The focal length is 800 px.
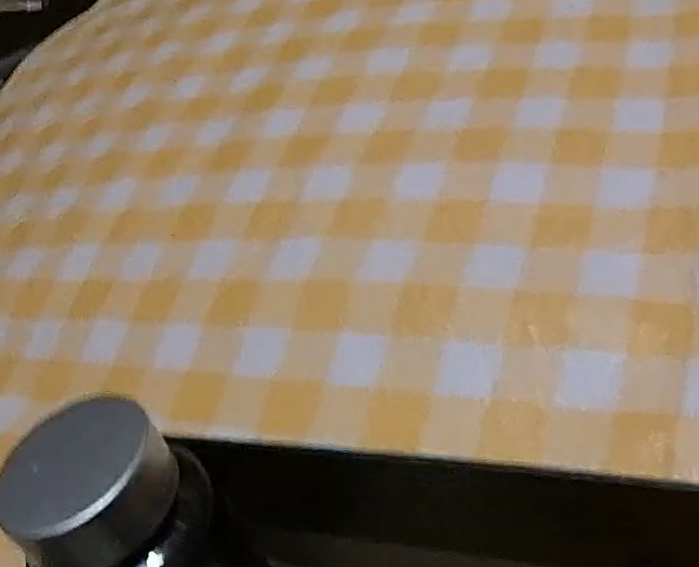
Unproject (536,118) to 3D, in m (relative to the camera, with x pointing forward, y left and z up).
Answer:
(0.313, -0.072, 0.068)

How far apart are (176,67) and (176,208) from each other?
131 millimetres

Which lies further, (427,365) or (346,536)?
(427,365)

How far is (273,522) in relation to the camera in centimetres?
21.0

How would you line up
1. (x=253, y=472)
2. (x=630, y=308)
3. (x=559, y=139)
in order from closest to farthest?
1. (x=253, y=472)
2. (x=630, y=308)
3. (x=559, y=139)

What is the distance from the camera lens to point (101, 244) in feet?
1.209

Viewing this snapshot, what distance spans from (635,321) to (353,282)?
0.102 metres

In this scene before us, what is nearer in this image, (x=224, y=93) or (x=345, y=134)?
(x=345, y=134)

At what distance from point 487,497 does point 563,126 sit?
0.595 ft

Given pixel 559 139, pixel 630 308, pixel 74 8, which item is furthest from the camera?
pixel 74 8

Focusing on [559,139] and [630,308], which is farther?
[559,139]

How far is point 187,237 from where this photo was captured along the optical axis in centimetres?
34.6

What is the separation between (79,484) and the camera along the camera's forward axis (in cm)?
15.4

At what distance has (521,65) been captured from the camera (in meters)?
0.337

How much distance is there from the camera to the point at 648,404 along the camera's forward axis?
0.220 m

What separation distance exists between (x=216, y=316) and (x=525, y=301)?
0.392 ft

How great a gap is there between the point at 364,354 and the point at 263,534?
0.249 ft

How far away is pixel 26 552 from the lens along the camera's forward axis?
6.00 inches

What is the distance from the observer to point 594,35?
334mm

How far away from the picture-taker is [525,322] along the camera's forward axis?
0.835ft

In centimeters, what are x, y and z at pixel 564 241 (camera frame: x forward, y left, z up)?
(27.0, -7.3, 1.6)

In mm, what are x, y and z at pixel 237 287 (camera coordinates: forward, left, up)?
(314, 44, -1)

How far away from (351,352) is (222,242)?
92mm
